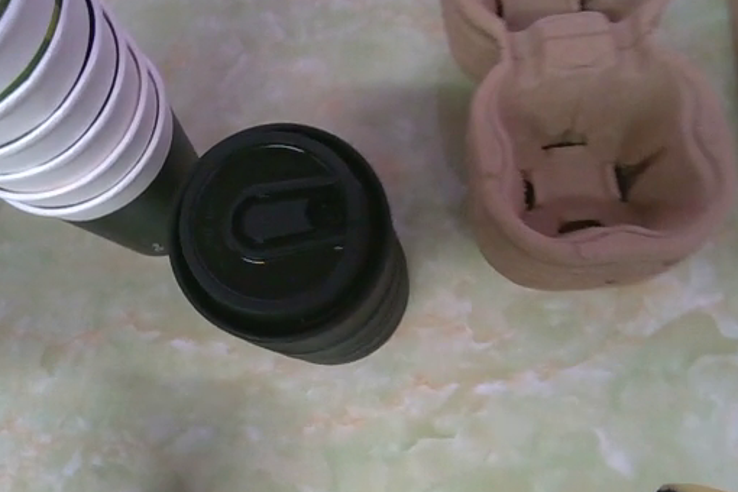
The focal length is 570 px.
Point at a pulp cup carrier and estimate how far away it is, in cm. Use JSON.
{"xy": [588, 139], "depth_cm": 28.8}
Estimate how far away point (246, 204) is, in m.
0.213
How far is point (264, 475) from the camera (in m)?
0.310
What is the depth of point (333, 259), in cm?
20.9
